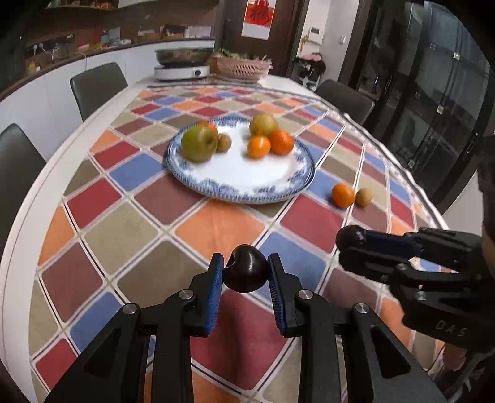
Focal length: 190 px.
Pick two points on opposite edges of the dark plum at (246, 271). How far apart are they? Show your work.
Physical size ≈ 3.0 cm
Opposite edges: (236, 292), (258, 249)
Size in the image = √((258 - 236)² + (292 - 249)²) = 48 px
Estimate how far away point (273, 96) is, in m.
0.552
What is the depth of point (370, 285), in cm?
16.2
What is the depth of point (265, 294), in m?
0.148
